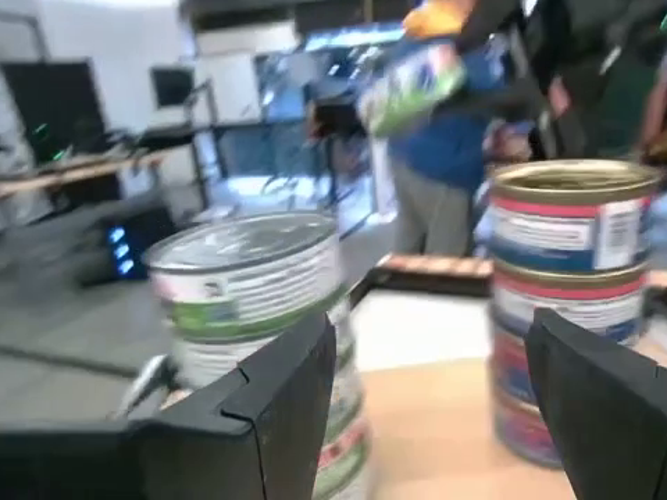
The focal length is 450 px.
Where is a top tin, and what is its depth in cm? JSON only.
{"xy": [592, 186], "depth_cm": 20.7}
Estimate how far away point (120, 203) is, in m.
3.578
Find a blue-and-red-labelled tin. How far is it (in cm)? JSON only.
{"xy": [570, 203], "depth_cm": 20.3}
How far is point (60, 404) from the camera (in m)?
2.019
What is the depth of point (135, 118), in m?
3.992
